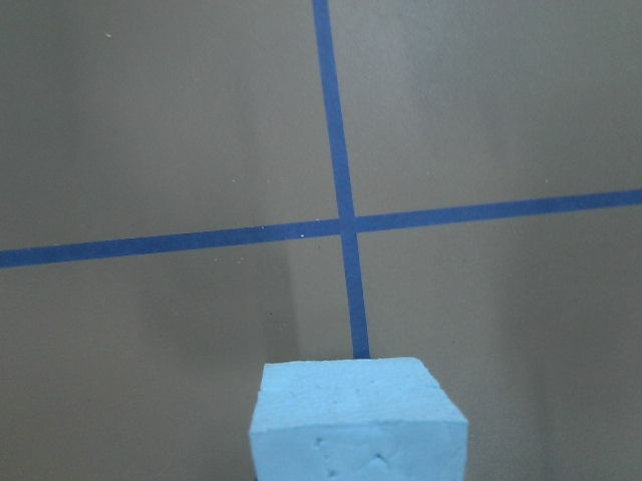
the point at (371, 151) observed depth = 290 millimeters
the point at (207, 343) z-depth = 275 millimeters
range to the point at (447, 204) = 293 millimeters
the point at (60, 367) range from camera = 267 millimeters
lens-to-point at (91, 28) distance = 280 millimeters
